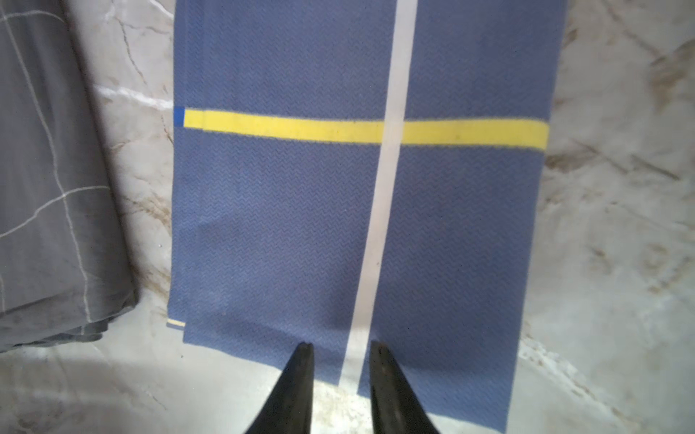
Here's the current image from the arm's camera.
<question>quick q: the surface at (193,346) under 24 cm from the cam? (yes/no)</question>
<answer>Yes</answer>
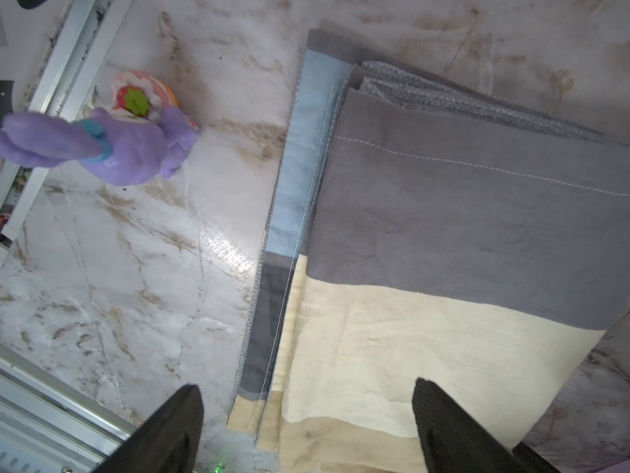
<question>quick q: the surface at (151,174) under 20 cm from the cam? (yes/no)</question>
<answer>Yes</answer>
